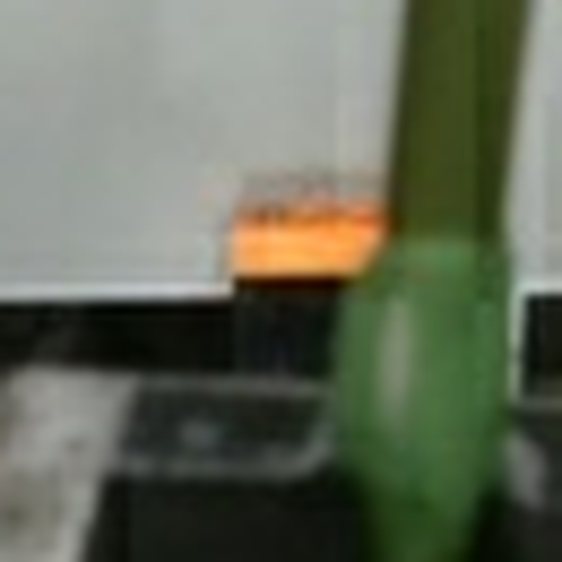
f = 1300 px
From the lens, pixel (30, 38) is about 35.0cm away.
Pixel (99, 90) lies at a distance from pixel (220, 350) of about 102.3cm.
From the lens, pixel (12, 358) is about 98.0cm away.
